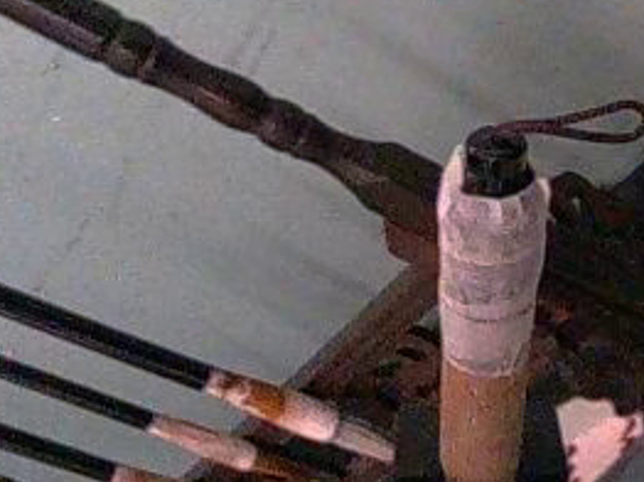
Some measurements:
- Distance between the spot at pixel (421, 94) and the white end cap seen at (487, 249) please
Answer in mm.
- about 266 millimetres
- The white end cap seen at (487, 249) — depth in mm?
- about 125 millimetres
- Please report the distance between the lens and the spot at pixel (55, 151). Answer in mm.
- about 447 millimetres
